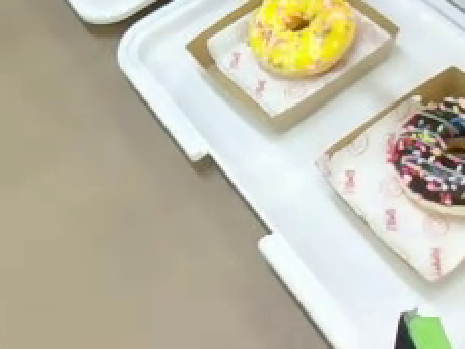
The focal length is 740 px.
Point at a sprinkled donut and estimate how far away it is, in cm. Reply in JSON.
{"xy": [457, 157], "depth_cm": 48.5}
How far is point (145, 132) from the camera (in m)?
0.651
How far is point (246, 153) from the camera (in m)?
0.593
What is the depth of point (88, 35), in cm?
75.9
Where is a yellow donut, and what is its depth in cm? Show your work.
Position in the image: (303, 25)
Edges: (250, 31), (356, 31)
Size in the image = 356 − 250 = 106 px
True size ≈ 9.3 cm
Distance = focal length × true size ÷ size in the image = 740 × 9.3 ÷ 106 = 64.9 cm
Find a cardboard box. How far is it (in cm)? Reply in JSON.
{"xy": [352, 70], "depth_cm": 59.2}
